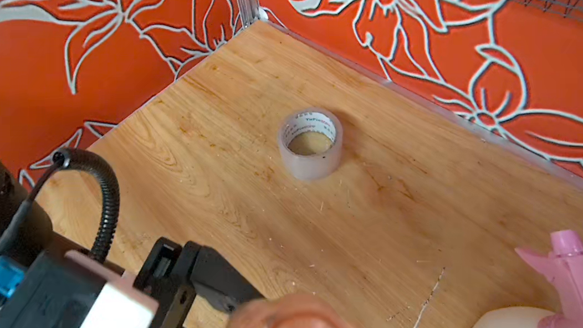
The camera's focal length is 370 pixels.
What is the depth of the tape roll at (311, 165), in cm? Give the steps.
Real span ~ 10.4 cm
Edges: (310, 108), (310, 180)
Span in pixels = 180 - 108 = 72 px
Distance from the camera = focal length * real span / span in pixels = 370 * 10.4 / 72 = 53.4 cm
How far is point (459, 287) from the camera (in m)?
0.425
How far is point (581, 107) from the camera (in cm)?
44.0
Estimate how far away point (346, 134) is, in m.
0.580
